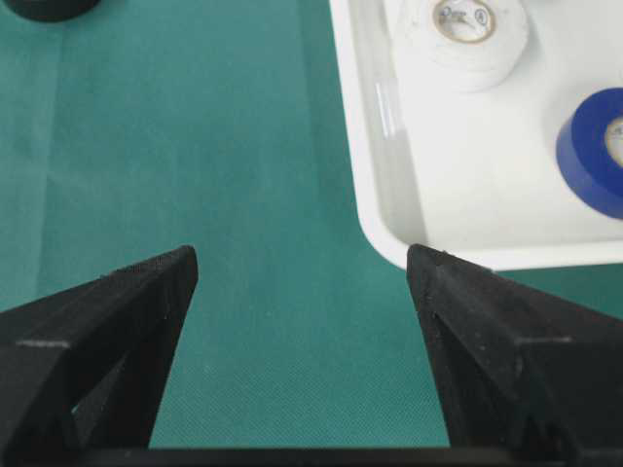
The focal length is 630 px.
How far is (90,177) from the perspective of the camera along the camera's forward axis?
0.326 metres

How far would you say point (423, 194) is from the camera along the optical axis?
335 millimetres

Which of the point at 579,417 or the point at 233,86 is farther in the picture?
the point at 233,86

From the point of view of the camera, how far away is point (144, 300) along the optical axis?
12.0 centimetres

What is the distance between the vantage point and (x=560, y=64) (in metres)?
0.374

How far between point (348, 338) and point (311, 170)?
3.62 inches

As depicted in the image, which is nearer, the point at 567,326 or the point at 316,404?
the point at 567,326

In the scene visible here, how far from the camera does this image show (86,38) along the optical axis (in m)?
0.359

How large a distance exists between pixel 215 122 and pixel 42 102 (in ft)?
0.308

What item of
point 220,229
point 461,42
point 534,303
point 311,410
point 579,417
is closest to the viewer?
point 579,417

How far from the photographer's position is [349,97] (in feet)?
1.050

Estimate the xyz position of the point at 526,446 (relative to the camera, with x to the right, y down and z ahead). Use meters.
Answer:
(0.031, 0.029, 0.090)

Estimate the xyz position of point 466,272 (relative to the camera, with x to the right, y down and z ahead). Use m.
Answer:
(0.032, 0.006, 0.126)

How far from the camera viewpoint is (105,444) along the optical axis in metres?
0.115

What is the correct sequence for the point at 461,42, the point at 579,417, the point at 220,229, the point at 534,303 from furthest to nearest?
1. the point at 461,42
2. the point at 220,229
3. the point at 534,303
4. the point at 579,417

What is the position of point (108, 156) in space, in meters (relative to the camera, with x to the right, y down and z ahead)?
(-0.104, -0.046, 0.331)

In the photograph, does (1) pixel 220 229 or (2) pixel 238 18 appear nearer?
(1) pixel 220 229

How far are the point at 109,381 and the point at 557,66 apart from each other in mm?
338

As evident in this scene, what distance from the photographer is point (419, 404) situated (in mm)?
292

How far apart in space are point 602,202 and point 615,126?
0.044 m

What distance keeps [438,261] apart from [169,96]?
25.1 centimetres

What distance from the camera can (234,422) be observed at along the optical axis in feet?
0.931

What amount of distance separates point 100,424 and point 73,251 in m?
0.209
